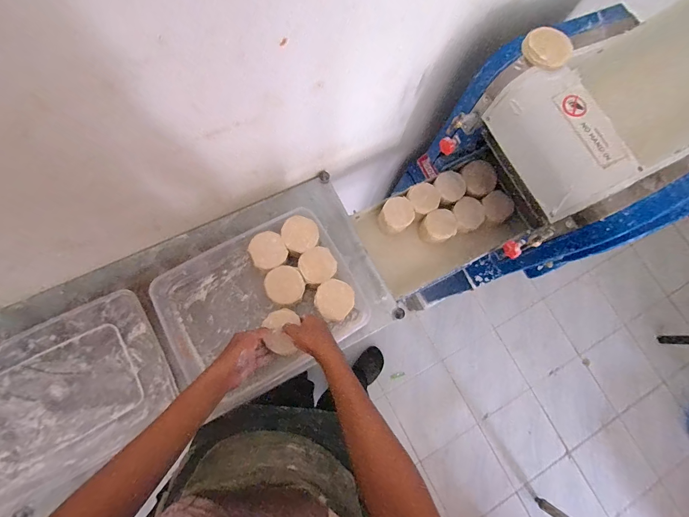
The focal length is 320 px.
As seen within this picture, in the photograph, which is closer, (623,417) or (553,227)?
(553,227)

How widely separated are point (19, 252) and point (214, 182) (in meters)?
0.323

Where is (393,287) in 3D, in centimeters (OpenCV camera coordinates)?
(13.3, 8.0, 88.6)

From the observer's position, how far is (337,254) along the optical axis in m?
0.687

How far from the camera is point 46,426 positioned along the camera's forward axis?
1.918 feet

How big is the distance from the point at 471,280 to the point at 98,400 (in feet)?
2.924

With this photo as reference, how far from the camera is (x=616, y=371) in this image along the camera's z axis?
1502mm

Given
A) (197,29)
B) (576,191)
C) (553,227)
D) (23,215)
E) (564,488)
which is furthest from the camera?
(564,488)

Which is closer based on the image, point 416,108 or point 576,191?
point 576,191

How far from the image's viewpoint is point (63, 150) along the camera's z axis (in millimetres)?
396

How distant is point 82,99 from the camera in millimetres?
364

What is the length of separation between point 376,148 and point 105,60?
587mm

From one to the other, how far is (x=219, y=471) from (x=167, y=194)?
45.9 cm

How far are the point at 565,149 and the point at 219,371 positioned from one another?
639 mm

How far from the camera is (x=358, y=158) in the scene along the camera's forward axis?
819 mm

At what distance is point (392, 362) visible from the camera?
1467mm

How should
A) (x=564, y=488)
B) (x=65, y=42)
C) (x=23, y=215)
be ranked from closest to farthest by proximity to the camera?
(x=65, y=42)
(x=23, y=215)
(x=564, y=488)

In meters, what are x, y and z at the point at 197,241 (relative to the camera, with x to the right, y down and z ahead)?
(-0.331, -0.038, 0.728)

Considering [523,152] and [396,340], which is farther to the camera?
[396,340]

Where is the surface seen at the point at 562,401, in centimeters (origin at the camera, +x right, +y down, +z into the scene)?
(101.1, 66.4, 150.0)

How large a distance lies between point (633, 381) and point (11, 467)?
2118mm

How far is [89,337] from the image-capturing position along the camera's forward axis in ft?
2.093

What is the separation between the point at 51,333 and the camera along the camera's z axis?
629 millimetres
